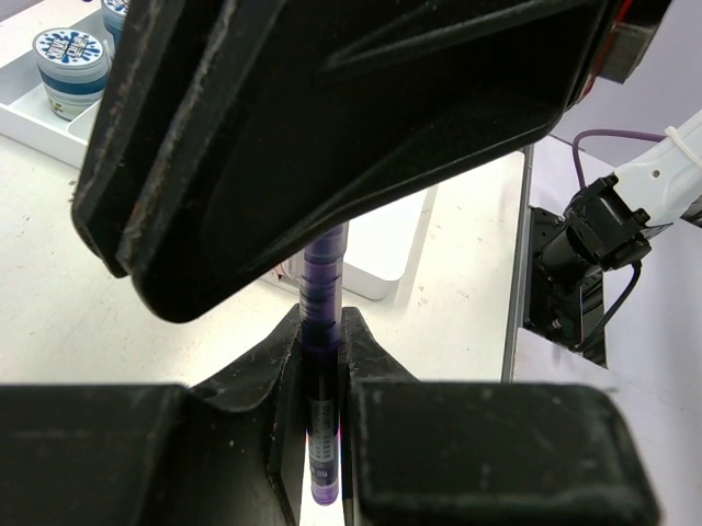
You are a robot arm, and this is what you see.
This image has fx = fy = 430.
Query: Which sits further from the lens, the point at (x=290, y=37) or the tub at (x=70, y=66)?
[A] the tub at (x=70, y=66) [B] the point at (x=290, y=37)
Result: [A] the tub at (x=70, y=66)
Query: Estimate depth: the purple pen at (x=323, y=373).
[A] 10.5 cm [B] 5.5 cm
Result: [A] 10.5 cm
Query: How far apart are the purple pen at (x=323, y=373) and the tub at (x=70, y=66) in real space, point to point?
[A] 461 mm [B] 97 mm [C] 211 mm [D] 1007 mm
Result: [A] 461 mm
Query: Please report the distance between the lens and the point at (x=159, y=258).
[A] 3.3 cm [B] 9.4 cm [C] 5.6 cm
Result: [C] 5.6 cm
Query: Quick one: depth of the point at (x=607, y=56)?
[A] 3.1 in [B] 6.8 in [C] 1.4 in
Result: [A] 3.1 in
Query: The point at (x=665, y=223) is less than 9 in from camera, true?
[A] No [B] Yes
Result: [A] No
